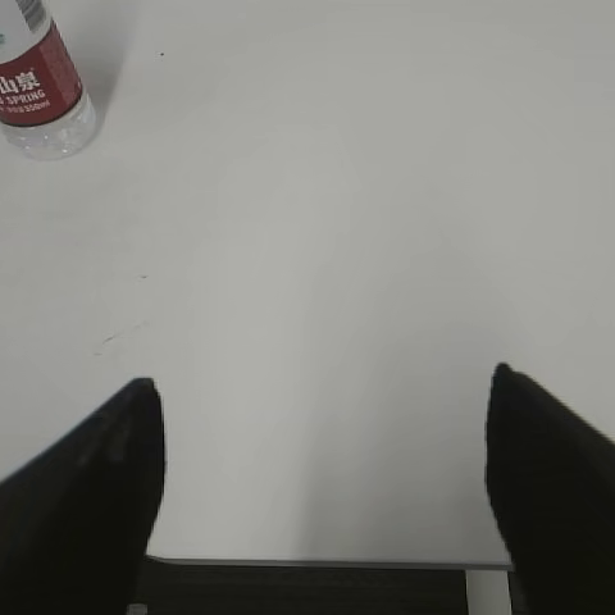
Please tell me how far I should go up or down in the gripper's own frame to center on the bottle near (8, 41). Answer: up: 49 mm
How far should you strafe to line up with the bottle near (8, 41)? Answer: left: 181 mm
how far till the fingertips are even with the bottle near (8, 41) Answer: 307 mm
